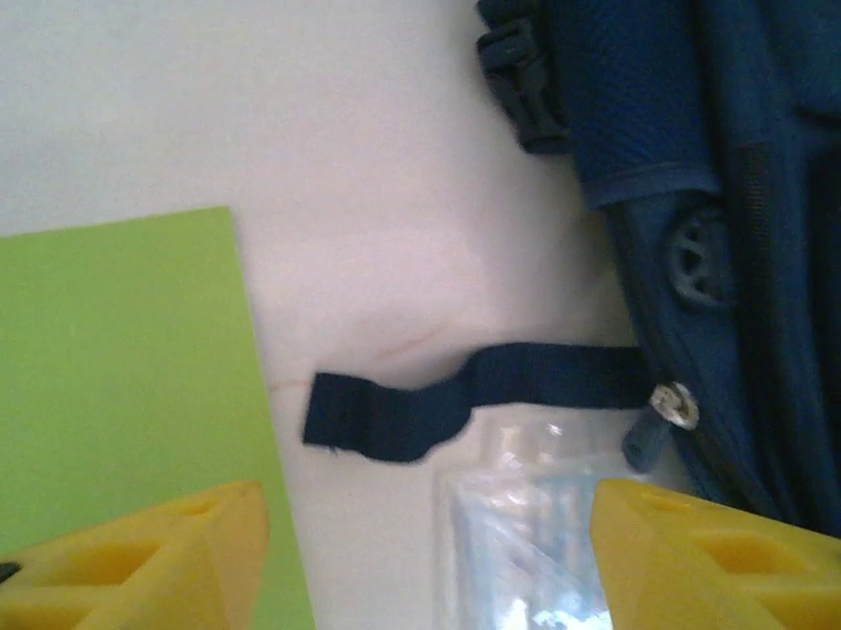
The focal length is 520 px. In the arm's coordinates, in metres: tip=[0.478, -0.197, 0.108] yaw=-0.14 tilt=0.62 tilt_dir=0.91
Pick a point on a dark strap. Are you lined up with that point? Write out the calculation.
Dark strap: pixel (369, 419)
Spot straight below the gripper: (349, 440)
Gap right in the picture ≈ 0.005 m
Gap up in the picture ≈ 0.007 m
Picture right, in the arm's axes = (cos(yaw), sin(yaw)) = (cos(-0.14), sin(-0.14)) = (0.990, -0.140)
Picture up, in the arm's axes = (-sin(yaw), cos(yaw)) = (0.140, 0.990)
Move = gap right * picture right + gap up * picture up = 0.005 * (0.990, -0.140) + 0.007 * (0.140, 0.990) = (0.006, 0.006) m
New position = tip + move = (0.478, -0.197) + (0.006, 0.006) = (0.484, -0.191) m
Length of the move = sqrt(0.006^2 + 0.006^2) = 0.008 m
Lined up (within 0.02 m)? 0.008 < 0.02, so yes
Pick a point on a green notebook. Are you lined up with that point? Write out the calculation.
Green notebook: pixel (136, 403)
Spot straight below the gripper: (349, 440)
Gap right in the picture ≈ -0.064 m
Gap up in the picture ≈ 0.013 m
Picture right, in the arm's axes = (cos(yaw), sin(yaw)) = (cos(-0.14), sin(-0.14)) = (0.990, -0.140)
Picture up, in the arm's axes = (-sin(yaw), cos(yaw)) = (0.140, 0.990)
Move = gap right * picture right + gap up * picture up = -0.064 * (0.990, -0.140) + 0.013 * (0.140, 0.990) = (-0.062, 0.022) m
New position = tip + move = (0.478, -0.197) + (-0.062, 0.022) = (0.416, -0.175) m
Length of the move = sqrt((-0.062)^2 + 0.022^2) = 0.066 m
Lined up (within 0.02 m)? 0.066 >= 0.02, so no
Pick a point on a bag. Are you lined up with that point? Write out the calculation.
Bag: pixel (693, 110)
Spot straight below the gripper: (349, 440)
Gap right in the picture ≈ 0.093 m
Gap up in the picture ≈ 0.099 m
Picture right, in the arm's axes = (cos(yaw), sin(yaw)) = (cos(-0.14), sin(-0.14)) = (0.990, -0.140)
Picture up, in the arm's axes = (-sin(yaw), cos(yaw)) = (0.140, 0.990)
Move = gap right * picture right + gap up * picture up = 0.093 * (0.990, -0.140) + 0.099 * (0.140, 0.990) = (0.106, 0.085) m
New position = tip + move = (0.478, -0.197) + (0.106, 0.085) = (0.584, -0.112) m
Length of the move = sqrt(0.106^2 + 0.085^2) = 0.136 m
Lined up (within 0.02 m)? 0.136 >= 0.02, so no
